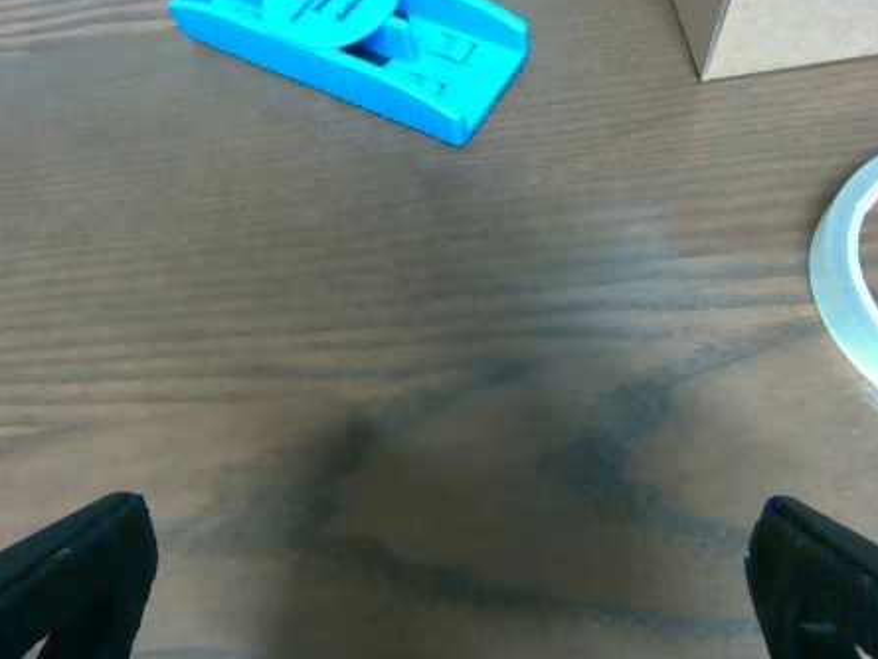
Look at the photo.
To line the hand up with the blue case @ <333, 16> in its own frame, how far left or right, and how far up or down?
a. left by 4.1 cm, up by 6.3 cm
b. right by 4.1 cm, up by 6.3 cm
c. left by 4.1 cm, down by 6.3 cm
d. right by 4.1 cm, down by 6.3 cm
a. left by 4.1 cm, up by 6.3 cm
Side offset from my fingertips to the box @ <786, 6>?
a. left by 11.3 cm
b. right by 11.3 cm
b. right by 11.3 cm
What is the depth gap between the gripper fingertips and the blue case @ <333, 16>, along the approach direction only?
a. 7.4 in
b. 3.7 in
a. 7.4 in
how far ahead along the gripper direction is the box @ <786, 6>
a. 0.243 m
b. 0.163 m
b. 0.163 m
